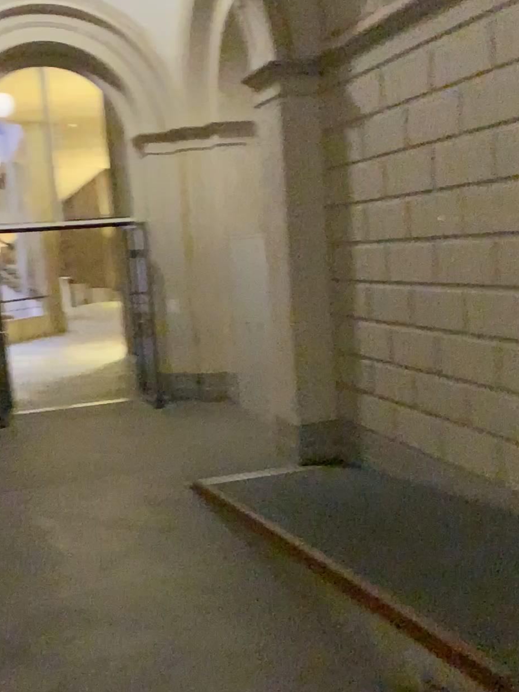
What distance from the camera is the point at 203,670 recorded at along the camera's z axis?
378 centimetres

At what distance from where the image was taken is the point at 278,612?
433 centimetres

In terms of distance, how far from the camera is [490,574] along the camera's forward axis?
12.6 feet

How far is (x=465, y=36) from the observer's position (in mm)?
4910

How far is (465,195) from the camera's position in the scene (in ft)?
16.6

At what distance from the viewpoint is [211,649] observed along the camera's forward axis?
3972 millimetres

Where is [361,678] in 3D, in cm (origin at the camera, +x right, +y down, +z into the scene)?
(42, 136, 357)

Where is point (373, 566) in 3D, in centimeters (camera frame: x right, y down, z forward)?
(53, 102, 410)

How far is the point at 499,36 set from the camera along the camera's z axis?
4624 millimetres

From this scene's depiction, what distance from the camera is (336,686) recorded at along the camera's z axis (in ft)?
11.5

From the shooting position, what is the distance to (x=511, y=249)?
473 cm
